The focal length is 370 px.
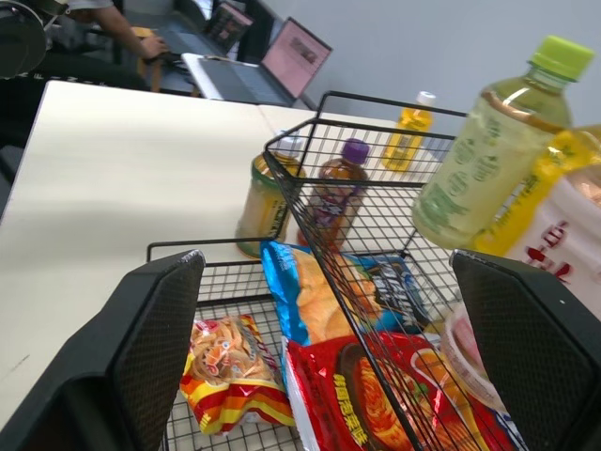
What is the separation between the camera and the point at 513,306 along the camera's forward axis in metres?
0.076

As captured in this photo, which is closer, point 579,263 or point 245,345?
point 579,263

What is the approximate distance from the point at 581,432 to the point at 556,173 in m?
0.183

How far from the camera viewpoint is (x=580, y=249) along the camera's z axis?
0.475 feet

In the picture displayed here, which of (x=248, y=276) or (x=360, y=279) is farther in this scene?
(x=248, y=276)

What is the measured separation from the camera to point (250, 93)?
1.075 meters

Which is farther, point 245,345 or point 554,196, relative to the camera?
point 245,345

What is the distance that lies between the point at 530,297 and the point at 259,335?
0.279 m

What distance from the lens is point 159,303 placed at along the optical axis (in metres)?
0.071

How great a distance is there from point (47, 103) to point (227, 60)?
81.9 centimetres

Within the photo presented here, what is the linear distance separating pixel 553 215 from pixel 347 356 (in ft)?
0.531

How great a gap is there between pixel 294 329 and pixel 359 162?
0.616 ft

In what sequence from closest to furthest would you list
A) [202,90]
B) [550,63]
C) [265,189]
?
[550,63] < [265,189] < [202,90]

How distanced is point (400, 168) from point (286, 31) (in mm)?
783

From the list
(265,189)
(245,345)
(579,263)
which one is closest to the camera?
(579,263)

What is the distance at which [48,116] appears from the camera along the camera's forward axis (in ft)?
1.739

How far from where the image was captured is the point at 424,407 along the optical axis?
0.239 metres

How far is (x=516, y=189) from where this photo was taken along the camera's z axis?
22.8cm

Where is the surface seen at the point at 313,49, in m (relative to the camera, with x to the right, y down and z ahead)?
(0.028, -0.537, 1.076)

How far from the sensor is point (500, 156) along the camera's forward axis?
0.760 ft

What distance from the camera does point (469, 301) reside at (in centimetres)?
9.5

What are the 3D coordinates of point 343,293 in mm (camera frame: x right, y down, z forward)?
(20, 32, 187)

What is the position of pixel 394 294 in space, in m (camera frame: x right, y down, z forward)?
(0.080, 0.056, 0.320)
